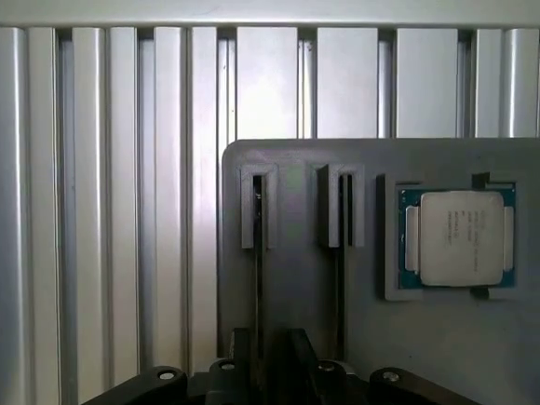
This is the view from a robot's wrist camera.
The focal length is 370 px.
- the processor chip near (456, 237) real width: 5.0 cm
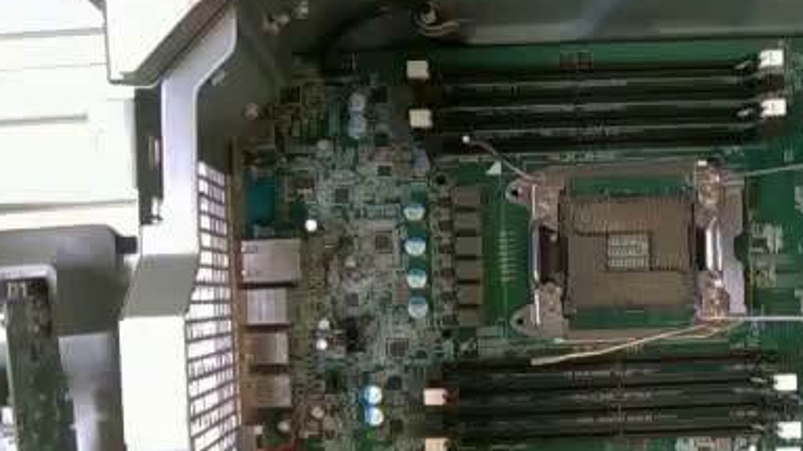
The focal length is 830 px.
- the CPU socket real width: 8.4 cm
